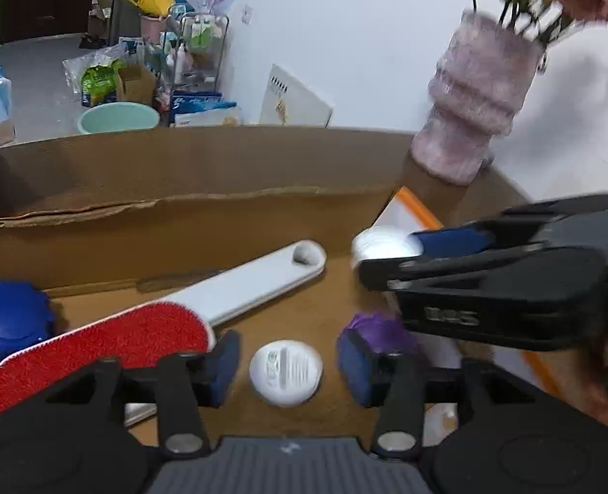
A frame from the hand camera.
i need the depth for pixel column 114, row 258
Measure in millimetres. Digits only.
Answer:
188
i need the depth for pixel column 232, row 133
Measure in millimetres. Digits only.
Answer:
404
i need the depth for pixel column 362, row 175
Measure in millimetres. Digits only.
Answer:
411
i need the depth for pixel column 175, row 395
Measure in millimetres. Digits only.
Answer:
77
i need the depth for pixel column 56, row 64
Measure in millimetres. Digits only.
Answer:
2330
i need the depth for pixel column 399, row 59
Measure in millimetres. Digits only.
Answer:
792
